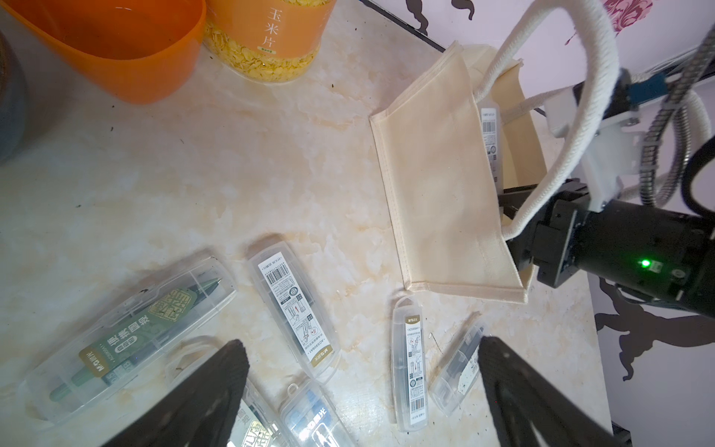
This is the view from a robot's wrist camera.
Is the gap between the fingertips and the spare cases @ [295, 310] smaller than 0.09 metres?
No.

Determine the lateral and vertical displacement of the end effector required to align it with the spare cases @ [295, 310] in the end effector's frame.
Left by 0.063 metres, then down by 0.101 metres.

